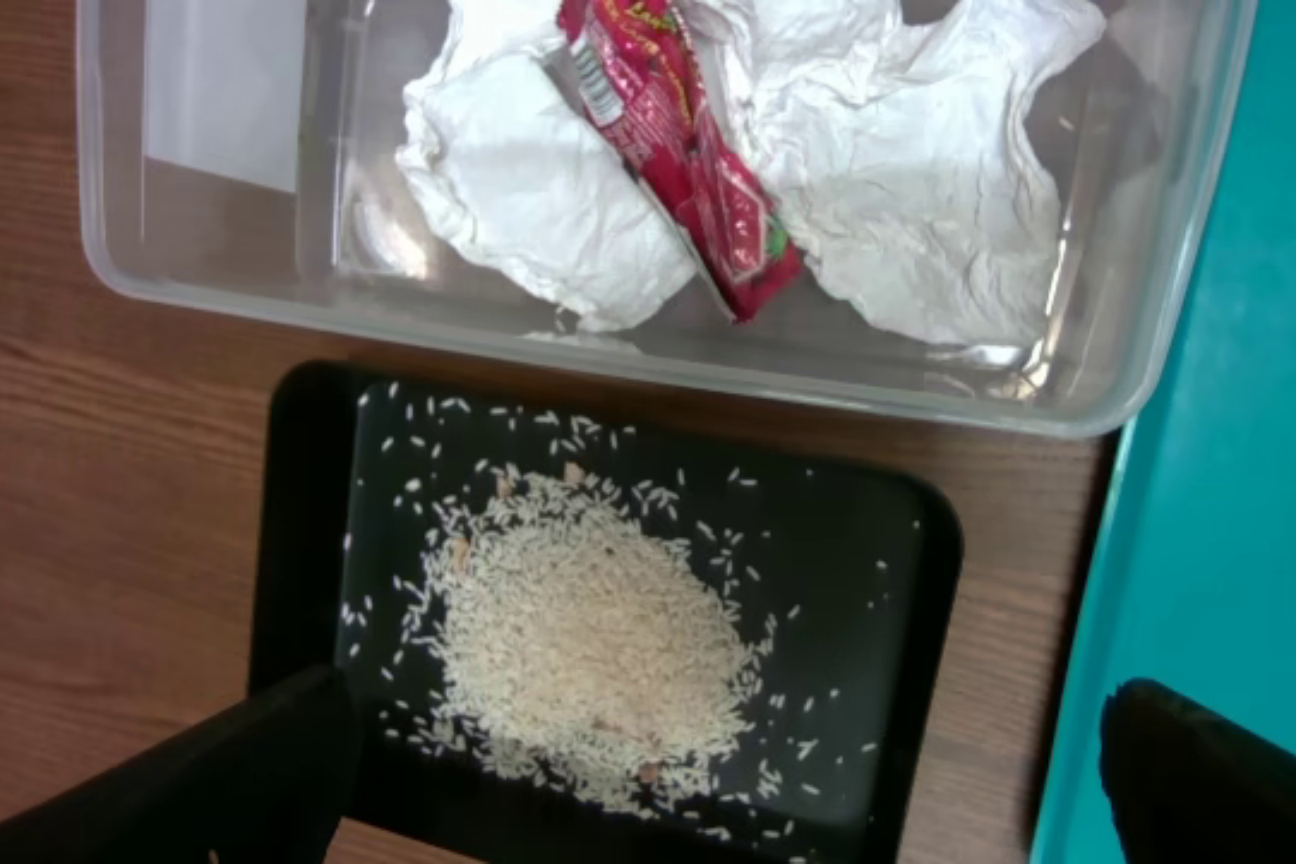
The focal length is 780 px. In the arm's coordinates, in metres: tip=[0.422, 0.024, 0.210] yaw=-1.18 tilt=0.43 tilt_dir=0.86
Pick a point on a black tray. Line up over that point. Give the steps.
Black tray: pixel (846, 517)
Going straight down, the gripper lands at: (840, 480)
Error right in the image ≈ 0.002 m
Error up in the image ≈ -0.015 m
Image right, in the arm's axes = (cos(yaw), sin(yaw)) = (cos(-1.18), sin(-1.18)) = (0.381, -0.925)
Image up, in the arm's axes = (-sin(yaw), cos(yaw)) = (0.925, 0.381)
Move = error right × image right + error up × image up = 0.002 × (0.381, -0.925) + (-0.015) × (0.925, 0.381) = (-0.013, -0.008) m
Goal = tip + move = (0.422, 0.024) + (-0.013, -0.008) = (0.409, 0.016) m
Length of the move = √((-0.013)² + (-0.008)²) = 0.015 m
Lined up already (within 0.02 m)? 0.015 < 0.02, so yes
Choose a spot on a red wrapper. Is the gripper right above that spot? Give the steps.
Red wrapper: pixel (632, 51)
Going straight down, the gripper lands at: (840, 480)
Error right in the image ≈ -0.071 m
Error up in the image ≈ 0.150 m
Image right, in the arm's axes = (cos(yaw), sin(yaw)) = (cos(-1.18), sin(-1.18)) = (0.381, -0.925)
Image up, in the arm's axes = (-sin(yaw), cos(yaw)) = (0.925, 0.381)
Move = error right × image right + error up × image up = -0.071 × (0.381, -0.925) + 0.150 × (0.925, 0.381) = (0.112, 0.123) m
Goal = tip + move = (0.422, 0.024) + (0.112, 0.123) = (0.534, 0.147) m
Length of the move = √(0.112² + 0.123²) = 0.166 m
Lined up (within 0.02 m)? 0.166 ≥ 0.02, so no
